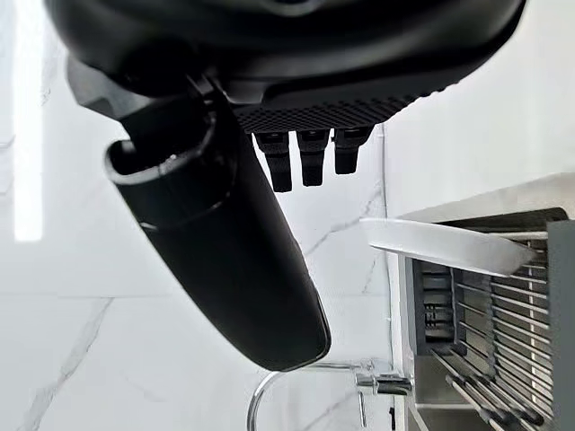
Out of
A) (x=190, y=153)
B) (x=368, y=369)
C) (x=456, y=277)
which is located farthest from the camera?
(x=368, y=369)

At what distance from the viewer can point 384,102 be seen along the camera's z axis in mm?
62

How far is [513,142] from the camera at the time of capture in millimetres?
253

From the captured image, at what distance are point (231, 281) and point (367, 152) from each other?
624mm

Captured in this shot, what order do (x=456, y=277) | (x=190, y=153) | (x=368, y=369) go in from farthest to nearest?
1. (x=368, y=369)
2. (x=456, y=277)
3. (x=190, y=153)

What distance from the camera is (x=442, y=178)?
418 millimetres

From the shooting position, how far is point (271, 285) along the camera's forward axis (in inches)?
2.80

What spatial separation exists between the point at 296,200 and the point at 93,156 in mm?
493

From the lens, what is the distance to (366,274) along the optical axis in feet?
1.998

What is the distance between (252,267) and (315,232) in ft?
1.890

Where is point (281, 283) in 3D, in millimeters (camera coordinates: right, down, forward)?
(-1, 16, 72)

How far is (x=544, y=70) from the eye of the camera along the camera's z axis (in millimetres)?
207

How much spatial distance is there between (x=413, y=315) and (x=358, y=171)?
1.105 ft

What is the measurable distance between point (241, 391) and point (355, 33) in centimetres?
70.7

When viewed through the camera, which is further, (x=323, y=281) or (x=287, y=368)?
(x=323, y=281)

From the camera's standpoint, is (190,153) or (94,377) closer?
(190,153)

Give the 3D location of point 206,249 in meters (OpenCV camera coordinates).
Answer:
(-0.018, 0.006, 0.061)

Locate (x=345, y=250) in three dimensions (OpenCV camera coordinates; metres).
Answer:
(0.138, 0.063, 0.621)

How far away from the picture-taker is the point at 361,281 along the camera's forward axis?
60.9 cm

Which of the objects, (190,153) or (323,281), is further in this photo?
(323,281)

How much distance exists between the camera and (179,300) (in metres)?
0.615

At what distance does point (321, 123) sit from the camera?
7.5 cm

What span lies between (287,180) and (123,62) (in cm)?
11.2
